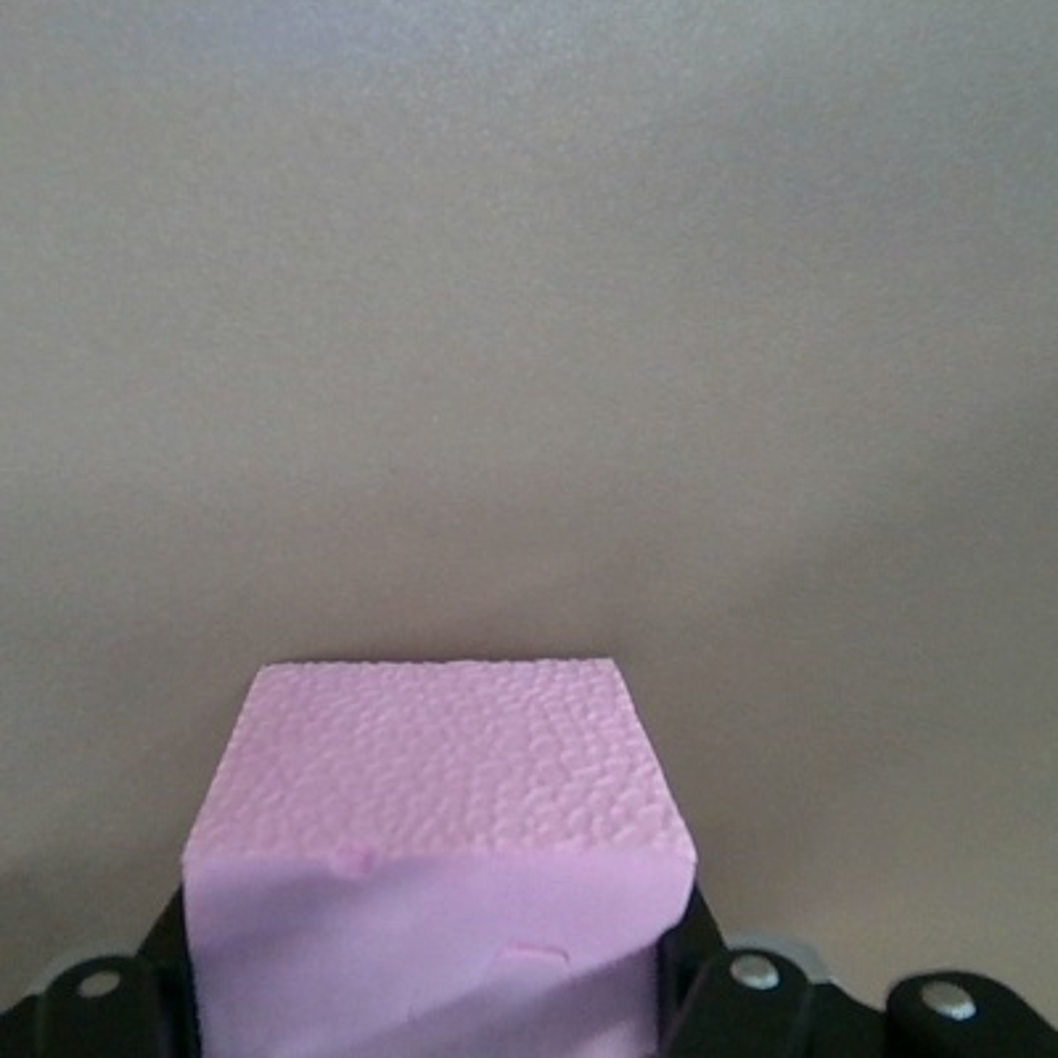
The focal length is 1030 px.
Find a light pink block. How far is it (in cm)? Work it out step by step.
Position in the image: (440, 855)
Edges: (186, 894), (686, 894)
Size in pixels = 686 - 186 = 500 px
Real size ~ 5.8 cm
Distance = focal length * real size / size in pixels = 1030 * 5.8 / 500 = 11.9 cm
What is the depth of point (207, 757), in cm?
16.8
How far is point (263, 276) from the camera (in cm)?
15.3
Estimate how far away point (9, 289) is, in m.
0.149
